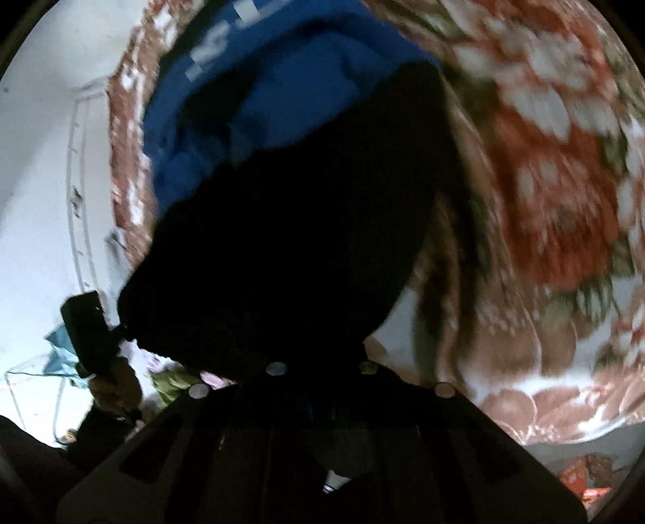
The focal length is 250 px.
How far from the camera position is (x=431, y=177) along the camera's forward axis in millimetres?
168

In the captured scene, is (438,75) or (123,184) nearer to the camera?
(438,75)

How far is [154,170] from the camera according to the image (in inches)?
16.38

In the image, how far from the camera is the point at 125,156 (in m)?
0.593

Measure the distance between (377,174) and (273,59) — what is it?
0.578 feet

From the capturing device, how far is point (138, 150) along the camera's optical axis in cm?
51.0

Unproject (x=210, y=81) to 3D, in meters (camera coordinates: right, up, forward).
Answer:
(-0.135, 0.217, 0.217)

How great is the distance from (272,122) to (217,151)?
0.110m

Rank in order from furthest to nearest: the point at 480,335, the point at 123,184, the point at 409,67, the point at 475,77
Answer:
the point at 123,184, the point at 480,335, the point at 409,67, the point at 475,77

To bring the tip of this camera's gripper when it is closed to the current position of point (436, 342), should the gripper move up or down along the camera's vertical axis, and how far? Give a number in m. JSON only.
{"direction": "down", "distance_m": 0.036}

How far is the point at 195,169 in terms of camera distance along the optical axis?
337mm

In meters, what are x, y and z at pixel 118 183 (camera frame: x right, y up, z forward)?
(-0.785, 0.301, 0.674)

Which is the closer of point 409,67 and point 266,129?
point 409,67

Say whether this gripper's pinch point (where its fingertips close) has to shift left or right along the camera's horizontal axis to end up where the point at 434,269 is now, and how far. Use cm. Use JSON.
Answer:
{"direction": "right", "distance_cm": 8.9}

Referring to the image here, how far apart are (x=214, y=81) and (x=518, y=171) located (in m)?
0.324

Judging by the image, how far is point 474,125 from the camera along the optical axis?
0.459ft

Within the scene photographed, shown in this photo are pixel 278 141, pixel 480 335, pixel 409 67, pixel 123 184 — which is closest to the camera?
pixel 409 67

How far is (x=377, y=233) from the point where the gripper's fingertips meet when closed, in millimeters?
103

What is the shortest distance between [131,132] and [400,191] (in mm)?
849

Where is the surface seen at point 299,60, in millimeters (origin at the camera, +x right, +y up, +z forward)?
(-23, 203, 189)

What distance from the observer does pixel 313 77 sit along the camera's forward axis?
0.621 feet

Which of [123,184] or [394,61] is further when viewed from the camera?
[123,184]

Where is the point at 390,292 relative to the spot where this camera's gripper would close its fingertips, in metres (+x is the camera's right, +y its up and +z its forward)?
(0.058, 0.009, 0.079)

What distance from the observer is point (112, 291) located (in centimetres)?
73.2

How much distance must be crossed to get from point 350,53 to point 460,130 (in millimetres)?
115

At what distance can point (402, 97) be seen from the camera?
15.9 centimetres

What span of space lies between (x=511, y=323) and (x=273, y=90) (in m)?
0.323
